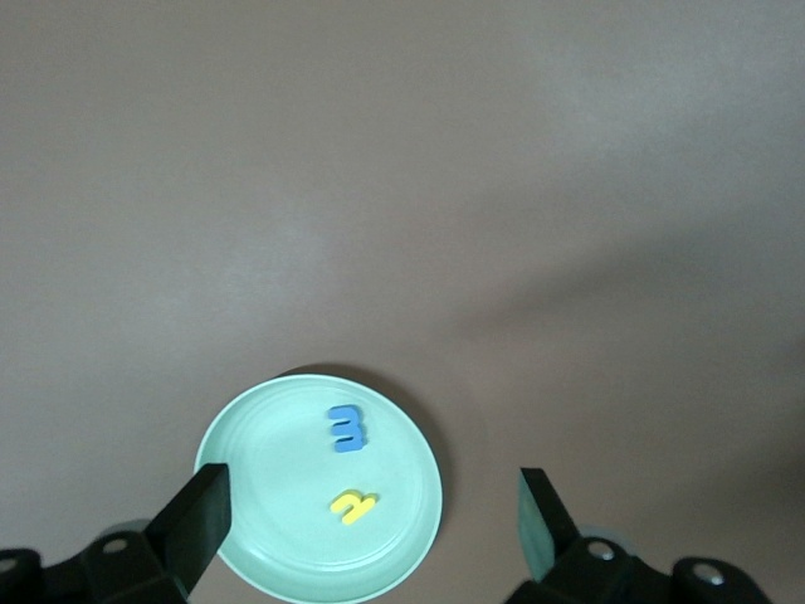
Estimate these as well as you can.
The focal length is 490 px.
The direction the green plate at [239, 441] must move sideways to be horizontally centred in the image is right.
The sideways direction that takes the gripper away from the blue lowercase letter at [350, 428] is right.
